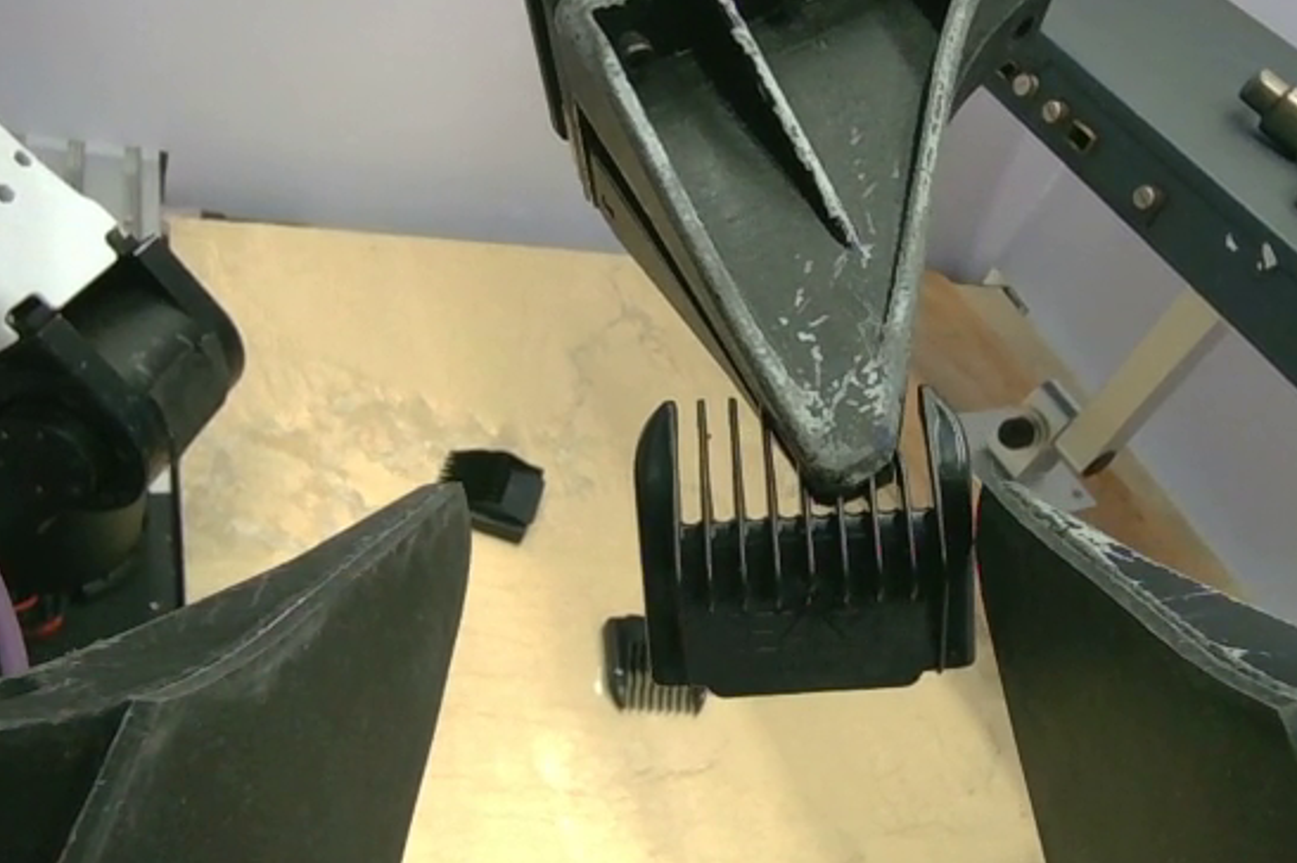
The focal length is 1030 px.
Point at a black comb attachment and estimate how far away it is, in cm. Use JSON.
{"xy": [809, 591], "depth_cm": 14.8}
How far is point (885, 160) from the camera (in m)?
0.161
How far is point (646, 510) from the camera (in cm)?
15.0
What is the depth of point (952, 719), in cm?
55.8
